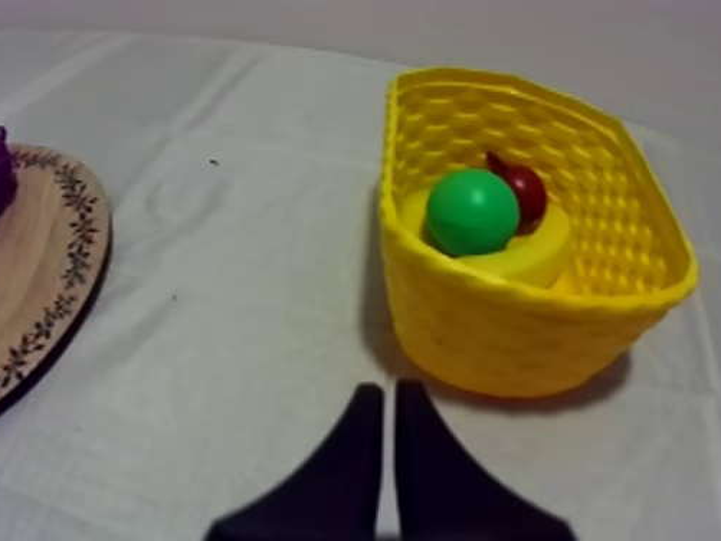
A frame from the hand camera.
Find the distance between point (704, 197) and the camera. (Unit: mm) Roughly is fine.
505
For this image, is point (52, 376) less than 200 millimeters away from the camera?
Nope
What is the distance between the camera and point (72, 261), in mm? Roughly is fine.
346
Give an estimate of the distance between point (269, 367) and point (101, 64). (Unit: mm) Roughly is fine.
467
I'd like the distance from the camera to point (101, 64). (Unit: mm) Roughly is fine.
576
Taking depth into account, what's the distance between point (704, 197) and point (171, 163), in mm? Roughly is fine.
522
